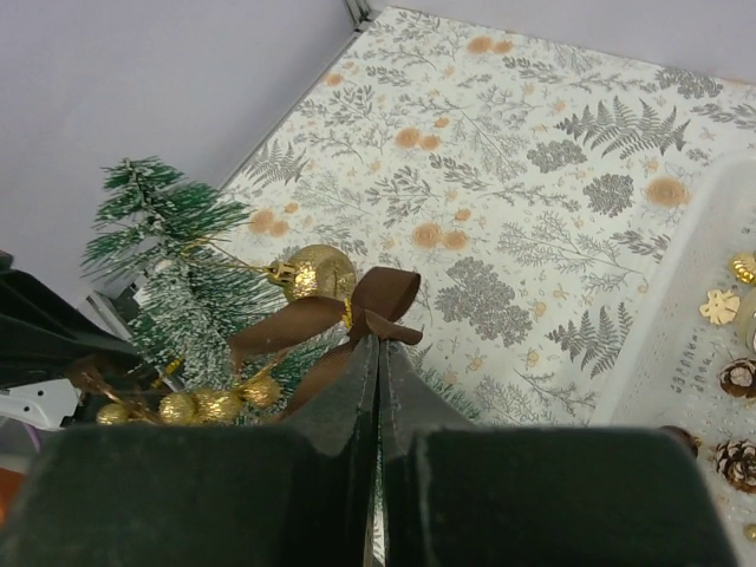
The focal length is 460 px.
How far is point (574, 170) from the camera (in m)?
0.59
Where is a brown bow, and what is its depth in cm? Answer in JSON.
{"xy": [313, 312], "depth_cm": 20.1}
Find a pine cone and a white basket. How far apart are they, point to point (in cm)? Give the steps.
Pine cone: at (736, 377), depth ≈ 40.1 cm
White basket: at (663, 383), depth ≈ 45.3 cm
Gap in the image plane ≈ 3.7 cm
Depth gap = 45.3 − 40.1 = 5.2 cm
Straight-line distance = √(gap in the image plane² + depth gap²) = √(3.7² + 5.2²) = 6.4 cm
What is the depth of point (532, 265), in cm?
55.4
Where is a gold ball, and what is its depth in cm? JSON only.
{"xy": [177, 406], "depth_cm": 21.3}
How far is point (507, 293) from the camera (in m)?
0.55
